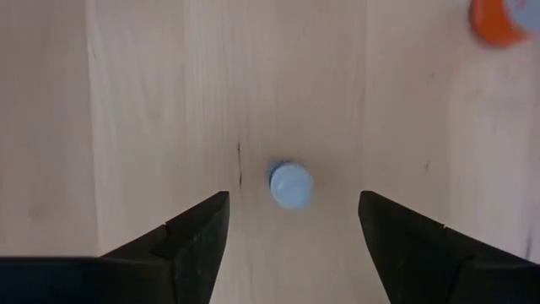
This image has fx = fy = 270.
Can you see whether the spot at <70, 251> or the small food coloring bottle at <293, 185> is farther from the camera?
the spot at <70, 251>
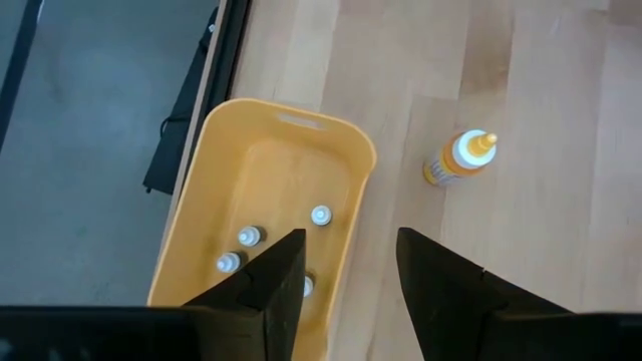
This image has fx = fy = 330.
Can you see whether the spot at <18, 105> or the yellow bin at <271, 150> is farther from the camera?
the spot at <18, 105>
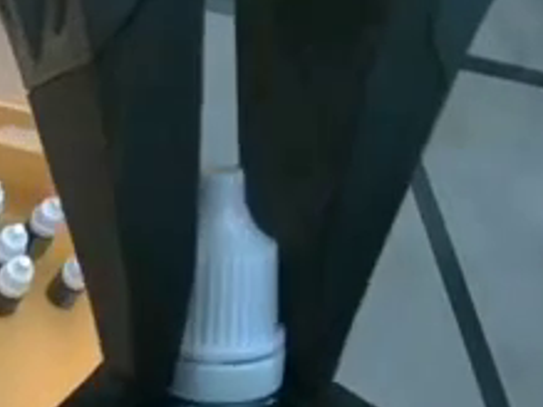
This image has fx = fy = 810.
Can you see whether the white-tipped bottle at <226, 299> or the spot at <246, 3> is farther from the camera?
the spot at <246, 3>
